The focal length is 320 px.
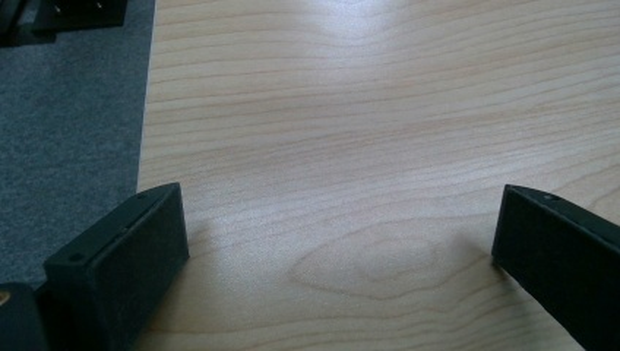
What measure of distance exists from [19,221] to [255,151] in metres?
0.979

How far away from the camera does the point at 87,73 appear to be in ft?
3.323

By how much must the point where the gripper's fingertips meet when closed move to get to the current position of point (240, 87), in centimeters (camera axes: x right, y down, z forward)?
(-3.7, -4.3, 1.3)

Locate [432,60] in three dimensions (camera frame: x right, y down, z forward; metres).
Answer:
(0.052, -0.049, 0.134)

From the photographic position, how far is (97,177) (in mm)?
838

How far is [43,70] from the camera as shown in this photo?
1.021m

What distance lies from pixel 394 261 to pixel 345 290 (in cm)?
1.7

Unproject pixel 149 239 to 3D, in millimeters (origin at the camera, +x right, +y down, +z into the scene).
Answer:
(-35, 14, 69)

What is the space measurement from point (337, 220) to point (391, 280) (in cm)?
2.4

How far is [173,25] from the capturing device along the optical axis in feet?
0.470

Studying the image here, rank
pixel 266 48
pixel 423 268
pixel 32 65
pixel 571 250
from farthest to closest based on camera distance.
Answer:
pixel 32 65, pixel 266 48, pixel 423 268, pixel 571 250

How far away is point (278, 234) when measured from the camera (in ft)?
0.324

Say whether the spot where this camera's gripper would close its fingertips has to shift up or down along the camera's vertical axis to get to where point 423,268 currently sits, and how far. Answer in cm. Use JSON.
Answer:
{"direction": "down", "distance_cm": 2.0}

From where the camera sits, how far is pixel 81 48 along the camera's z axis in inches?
42.04

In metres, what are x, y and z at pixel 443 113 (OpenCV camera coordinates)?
(0.051, -0.024, 0.121)

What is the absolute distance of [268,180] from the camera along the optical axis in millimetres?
107

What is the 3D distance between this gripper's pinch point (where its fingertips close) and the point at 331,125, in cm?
2.7

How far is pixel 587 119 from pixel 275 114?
119 mm

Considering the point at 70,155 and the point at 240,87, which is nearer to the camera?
the point at 240,87

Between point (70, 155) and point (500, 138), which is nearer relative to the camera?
point (500, 138)

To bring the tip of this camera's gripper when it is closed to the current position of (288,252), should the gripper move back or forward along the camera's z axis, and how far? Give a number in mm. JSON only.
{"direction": "back", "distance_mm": 17}

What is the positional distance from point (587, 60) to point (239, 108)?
0.485 feet

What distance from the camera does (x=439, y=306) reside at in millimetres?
89

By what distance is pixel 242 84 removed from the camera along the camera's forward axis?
12.7cm

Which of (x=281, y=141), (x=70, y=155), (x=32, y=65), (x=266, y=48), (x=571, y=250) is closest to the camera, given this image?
(x=571, y=250)

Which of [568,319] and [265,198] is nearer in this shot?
[568,319]
